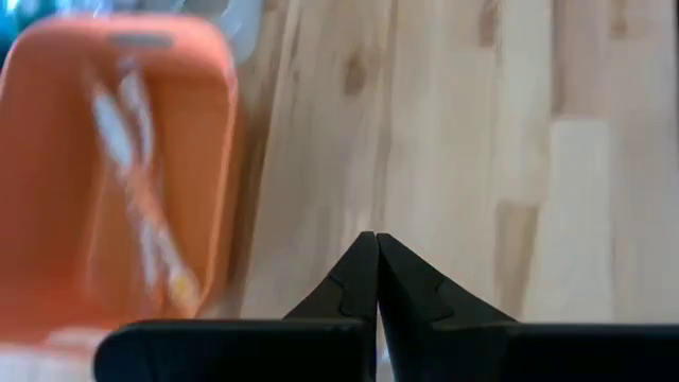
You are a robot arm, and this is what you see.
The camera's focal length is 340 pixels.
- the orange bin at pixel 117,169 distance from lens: 0.25 m
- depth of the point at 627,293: 0.24 m
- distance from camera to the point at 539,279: 0.25 m
